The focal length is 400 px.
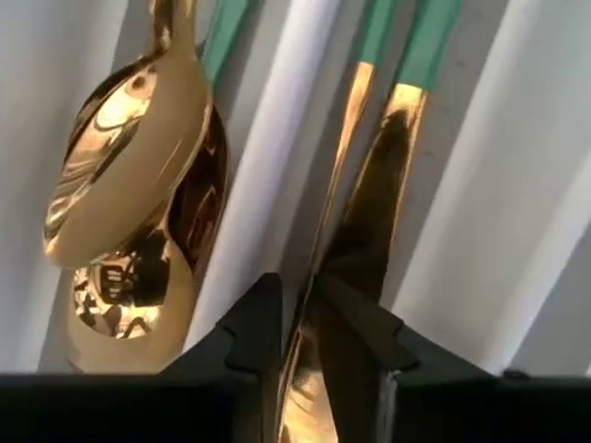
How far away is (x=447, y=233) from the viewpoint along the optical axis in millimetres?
109

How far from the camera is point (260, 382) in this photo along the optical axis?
0.051 m

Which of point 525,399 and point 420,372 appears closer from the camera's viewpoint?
point 525,399

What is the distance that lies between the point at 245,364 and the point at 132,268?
0.043m

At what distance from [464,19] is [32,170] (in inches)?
4.37

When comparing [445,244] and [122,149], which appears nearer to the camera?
[122,149]

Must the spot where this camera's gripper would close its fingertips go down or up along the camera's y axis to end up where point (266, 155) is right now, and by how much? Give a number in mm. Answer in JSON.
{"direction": "up", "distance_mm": 33}

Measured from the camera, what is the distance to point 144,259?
0.291 feet

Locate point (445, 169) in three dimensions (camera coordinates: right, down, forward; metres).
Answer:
(0.038, -0.013, 0.106)

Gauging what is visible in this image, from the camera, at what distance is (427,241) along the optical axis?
11.1cm

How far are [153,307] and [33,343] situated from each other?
0.046m

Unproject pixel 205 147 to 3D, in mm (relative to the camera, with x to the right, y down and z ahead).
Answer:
(-20, -16, 88)

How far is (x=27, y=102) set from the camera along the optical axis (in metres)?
0.088

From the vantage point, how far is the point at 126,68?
8.5 cm

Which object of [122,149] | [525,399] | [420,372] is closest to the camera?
[525,399]

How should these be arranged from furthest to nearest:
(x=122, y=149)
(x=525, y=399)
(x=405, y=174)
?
(x=405, y=174), (x=122, y=149), (x=525, y=399)

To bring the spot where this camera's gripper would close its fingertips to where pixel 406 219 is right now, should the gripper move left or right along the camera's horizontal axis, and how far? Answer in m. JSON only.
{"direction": "right", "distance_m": 0.027}

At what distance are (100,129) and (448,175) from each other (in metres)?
0.084

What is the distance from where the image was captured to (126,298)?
0.297 feet

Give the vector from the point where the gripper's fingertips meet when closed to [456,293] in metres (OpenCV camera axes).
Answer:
(0.040, 0.000, 0.000)

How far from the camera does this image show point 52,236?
82 mm

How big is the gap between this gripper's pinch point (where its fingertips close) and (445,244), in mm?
39

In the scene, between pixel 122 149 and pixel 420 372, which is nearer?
pixel 420 372

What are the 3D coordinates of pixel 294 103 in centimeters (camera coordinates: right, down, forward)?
(0.0, -2.5, 8.6)

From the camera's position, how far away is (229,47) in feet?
0.311

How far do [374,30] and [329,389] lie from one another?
84mm

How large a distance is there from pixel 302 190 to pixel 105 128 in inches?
1.88
